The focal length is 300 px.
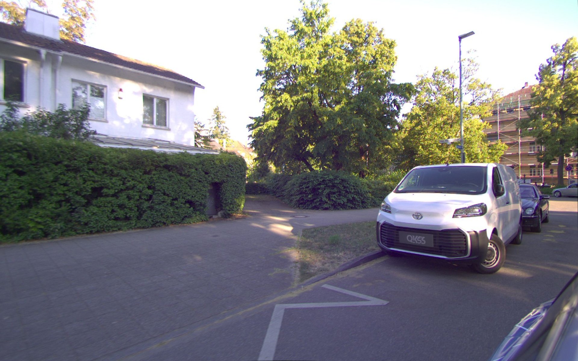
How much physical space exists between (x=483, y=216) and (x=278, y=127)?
49.7ft

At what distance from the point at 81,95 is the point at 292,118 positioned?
32.3 feet

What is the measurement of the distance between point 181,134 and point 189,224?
24.1ft

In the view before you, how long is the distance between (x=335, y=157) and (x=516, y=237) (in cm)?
1392

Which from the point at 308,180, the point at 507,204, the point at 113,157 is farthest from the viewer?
the point at 308,180

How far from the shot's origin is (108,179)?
819 cm

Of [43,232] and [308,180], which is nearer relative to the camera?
[43,232]

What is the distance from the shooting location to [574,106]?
34.6m

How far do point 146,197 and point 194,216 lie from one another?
1.70 meters

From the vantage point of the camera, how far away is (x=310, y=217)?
1128 centimetres

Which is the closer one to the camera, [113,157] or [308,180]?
[113,157]

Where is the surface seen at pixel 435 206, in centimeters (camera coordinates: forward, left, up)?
(491, -247, -47)

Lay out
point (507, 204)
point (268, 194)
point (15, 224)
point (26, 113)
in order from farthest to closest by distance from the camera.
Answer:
1. point (268, 194)
2. point (26, 113)
3. point (15, 224)
4. point (507, 204)

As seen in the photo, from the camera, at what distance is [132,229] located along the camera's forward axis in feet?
27.9

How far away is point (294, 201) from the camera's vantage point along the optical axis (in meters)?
17.0

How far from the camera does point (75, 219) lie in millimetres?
7622

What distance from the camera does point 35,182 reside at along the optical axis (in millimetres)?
7010

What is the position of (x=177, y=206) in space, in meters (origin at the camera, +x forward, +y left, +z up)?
(9.57, 3.46, -0.90)

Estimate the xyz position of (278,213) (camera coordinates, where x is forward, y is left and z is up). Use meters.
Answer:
(12.84, 0.29, -1.49)

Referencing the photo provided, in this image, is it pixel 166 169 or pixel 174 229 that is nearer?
pixel 174 229

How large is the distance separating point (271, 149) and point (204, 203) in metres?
10.2

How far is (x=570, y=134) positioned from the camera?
32.6m

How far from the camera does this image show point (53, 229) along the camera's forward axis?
23.8 ft
